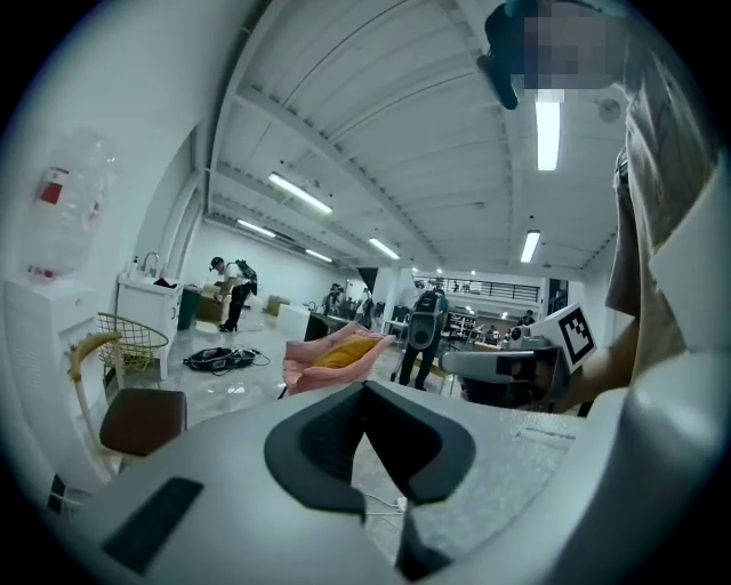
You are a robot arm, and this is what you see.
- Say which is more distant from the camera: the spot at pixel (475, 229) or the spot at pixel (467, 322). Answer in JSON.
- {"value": "spot at pixel (467, 322)"}
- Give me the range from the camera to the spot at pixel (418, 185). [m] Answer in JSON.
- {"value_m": 2.4}
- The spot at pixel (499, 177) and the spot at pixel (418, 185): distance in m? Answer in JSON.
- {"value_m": 1.2}
